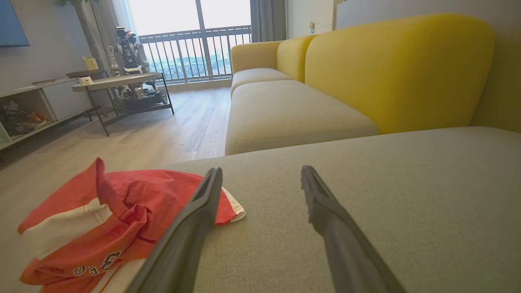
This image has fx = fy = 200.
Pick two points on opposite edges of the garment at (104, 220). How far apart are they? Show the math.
True size ≈ 12.8 cm
Edge pixels: (70, 179), (136, 259)
Size in the image = sqrt((136 - 70)^2 + (259 - 179)^2) = 104 px
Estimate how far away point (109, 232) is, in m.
0.230
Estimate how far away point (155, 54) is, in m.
3.076
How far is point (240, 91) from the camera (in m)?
1.267
